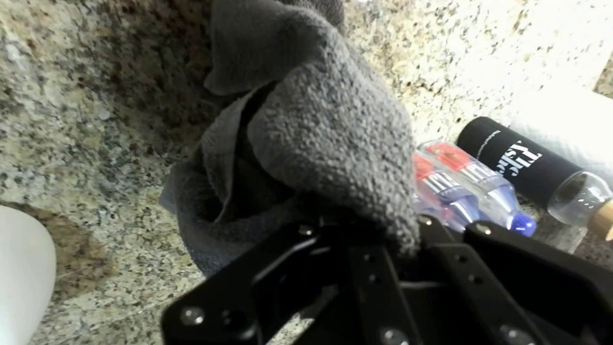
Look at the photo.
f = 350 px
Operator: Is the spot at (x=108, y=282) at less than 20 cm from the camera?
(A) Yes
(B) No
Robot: B
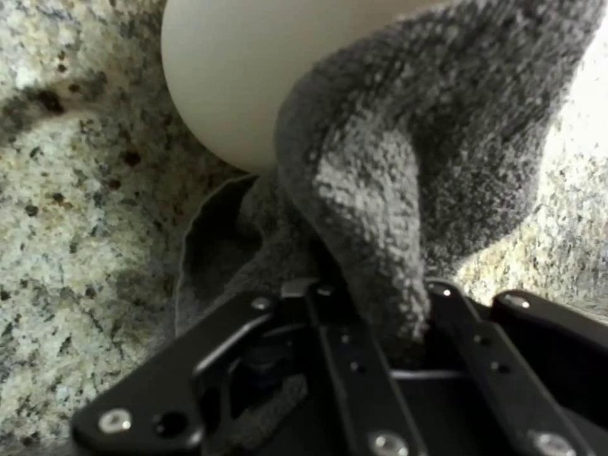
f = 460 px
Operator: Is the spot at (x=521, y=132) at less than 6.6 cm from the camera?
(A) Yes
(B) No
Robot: B
